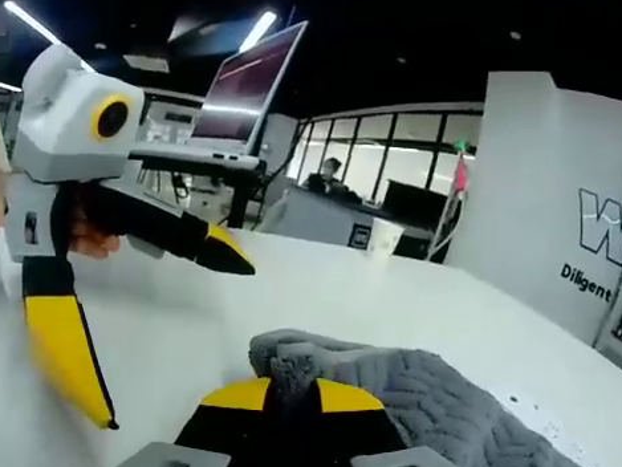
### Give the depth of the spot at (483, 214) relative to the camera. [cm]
roughly 223.8 centimeters

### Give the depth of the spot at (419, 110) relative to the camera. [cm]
roughly 372.6 centimeters

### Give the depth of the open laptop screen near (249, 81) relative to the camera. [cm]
roughly 43.4 centimeters

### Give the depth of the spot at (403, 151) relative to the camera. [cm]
roughly 399.7 centimeters

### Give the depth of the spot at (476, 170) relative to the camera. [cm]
roughly 229.5 centimeters

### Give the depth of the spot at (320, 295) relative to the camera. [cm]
roughly 33.4 centimeters

